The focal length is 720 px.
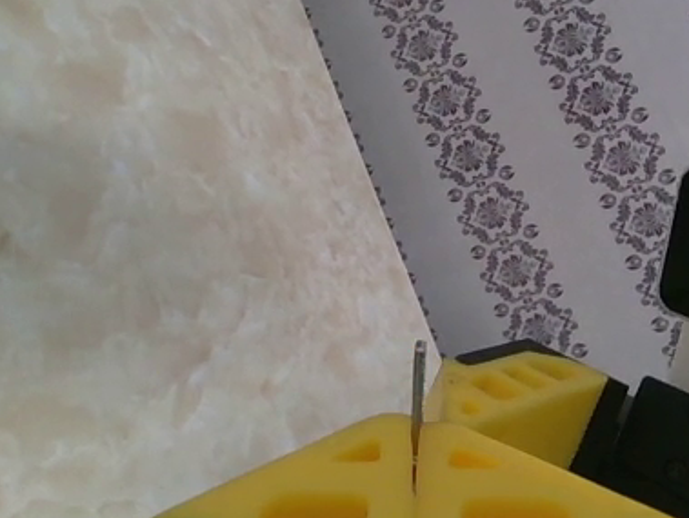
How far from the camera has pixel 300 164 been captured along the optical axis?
544mm

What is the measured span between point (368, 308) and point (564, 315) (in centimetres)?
21.4

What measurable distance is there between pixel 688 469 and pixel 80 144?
0.30m

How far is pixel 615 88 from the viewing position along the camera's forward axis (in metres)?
0.61

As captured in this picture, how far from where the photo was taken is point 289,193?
51.5 centimetres

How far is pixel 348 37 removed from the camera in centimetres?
72.1

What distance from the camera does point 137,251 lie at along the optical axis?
36.9cm

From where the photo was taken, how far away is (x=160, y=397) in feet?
1.15

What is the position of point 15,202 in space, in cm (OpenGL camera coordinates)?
(-14.0, 2.5, -31.7)

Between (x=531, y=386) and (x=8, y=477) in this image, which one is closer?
(x=531, y=386)

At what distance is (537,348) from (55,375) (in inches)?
8.20

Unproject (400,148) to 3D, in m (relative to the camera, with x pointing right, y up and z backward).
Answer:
(0.057, 0.111, -0.711)

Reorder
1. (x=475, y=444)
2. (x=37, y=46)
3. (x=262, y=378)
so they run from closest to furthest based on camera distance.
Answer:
(x=475, y=444) < (x=37, y=46) < (x=262, y=378)

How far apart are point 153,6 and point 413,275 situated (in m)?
0.37

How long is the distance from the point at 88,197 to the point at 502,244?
423 mm

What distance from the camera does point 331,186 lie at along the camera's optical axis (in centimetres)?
57.4

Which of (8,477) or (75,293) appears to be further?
(75,293)

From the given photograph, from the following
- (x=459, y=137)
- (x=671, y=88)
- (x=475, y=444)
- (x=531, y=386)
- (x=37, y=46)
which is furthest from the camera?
(x=459, y=137)

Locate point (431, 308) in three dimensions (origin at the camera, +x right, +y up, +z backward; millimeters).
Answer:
(87, -48, -713)

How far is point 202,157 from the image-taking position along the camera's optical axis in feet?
1.45

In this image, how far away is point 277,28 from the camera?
59.2 centimetres

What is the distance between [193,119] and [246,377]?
16.2 cm
